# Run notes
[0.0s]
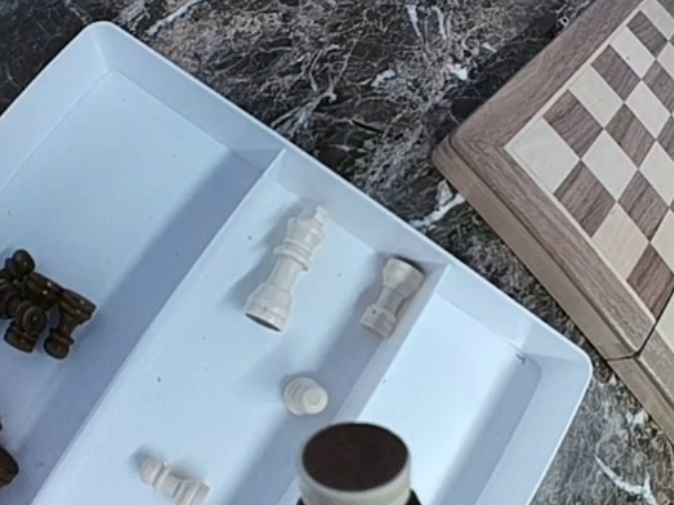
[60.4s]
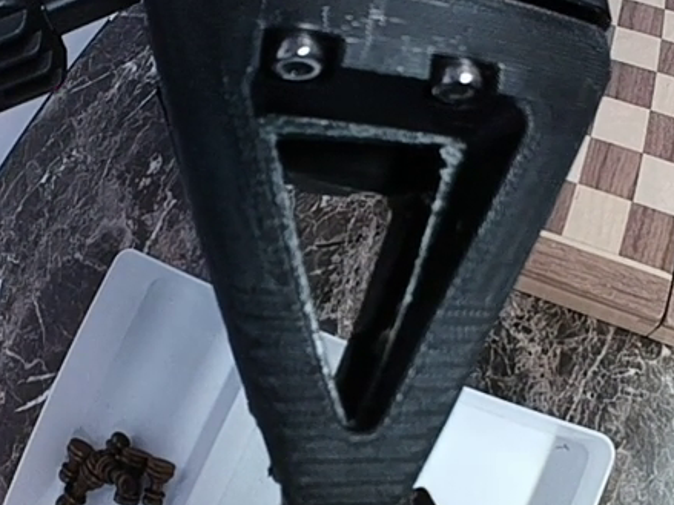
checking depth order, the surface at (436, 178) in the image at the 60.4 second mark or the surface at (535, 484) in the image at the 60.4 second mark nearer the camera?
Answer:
surface at (436, 178) in the image at the 60.4 second mark
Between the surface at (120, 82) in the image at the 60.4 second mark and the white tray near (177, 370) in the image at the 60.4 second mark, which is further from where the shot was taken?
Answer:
surface at (120, 82) in the image at the 60.4 second mark
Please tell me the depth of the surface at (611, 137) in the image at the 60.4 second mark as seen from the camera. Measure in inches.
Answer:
9.7
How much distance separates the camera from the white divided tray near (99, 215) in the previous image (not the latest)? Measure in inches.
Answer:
8.3
